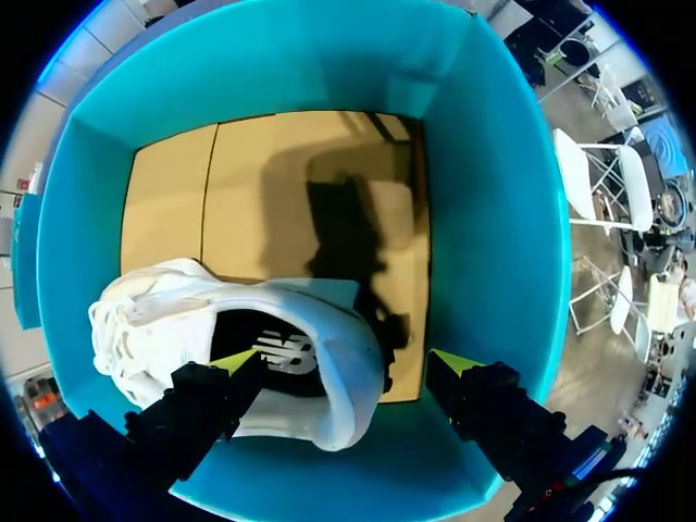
lens-to-point at (406, 435) distance ... 14cm.
measured depth of the point at (511, 374) ... 6cm.
depth order the point at (243, 117) vs the point at (260, 422) - farther ... The point at (243, 117).
camera range to the point at (454, 84) ... 12cm.
the point at (415, 213) z-depth ... 19cm.
sensor-to-point at (523, 212) distance ... 8cm.
